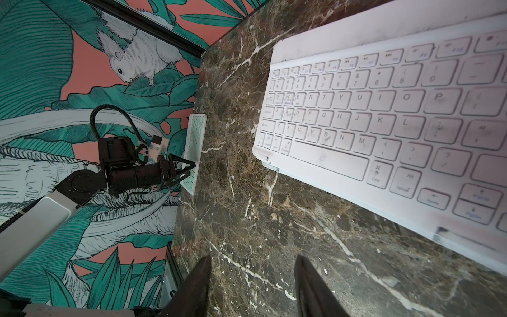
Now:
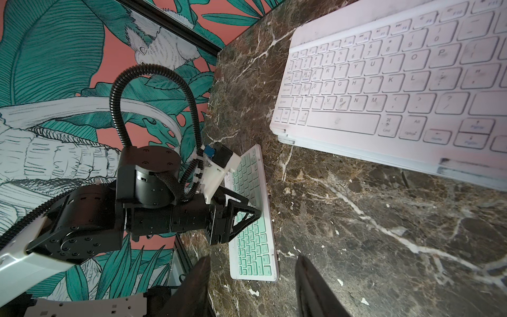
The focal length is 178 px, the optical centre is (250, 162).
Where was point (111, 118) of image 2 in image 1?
[87, 131]
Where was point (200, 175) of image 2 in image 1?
moved
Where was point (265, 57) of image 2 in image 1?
[249, 65]
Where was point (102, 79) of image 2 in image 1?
[74, 90]
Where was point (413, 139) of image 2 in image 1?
[405, 195]
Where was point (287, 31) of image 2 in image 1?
[270, 37]
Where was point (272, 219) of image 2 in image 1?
[260, 246]
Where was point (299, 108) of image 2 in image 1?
[282, 136]
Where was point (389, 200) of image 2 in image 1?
[380, 245]
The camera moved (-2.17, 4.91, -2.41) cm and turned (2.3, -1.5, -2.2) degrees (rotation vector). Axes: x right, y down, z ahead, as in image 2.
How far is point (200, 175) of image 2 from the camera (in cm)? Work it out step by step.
In image 1: it moved, so can't triangulate
Estimated depth: about 28.0 cm
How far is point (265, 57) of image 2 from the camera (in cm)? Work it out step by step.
In image 1: (249, 65)
Lens distortion: small, but non-square pixels can throw off triangulation
Estimated depth: about 42.2 cm
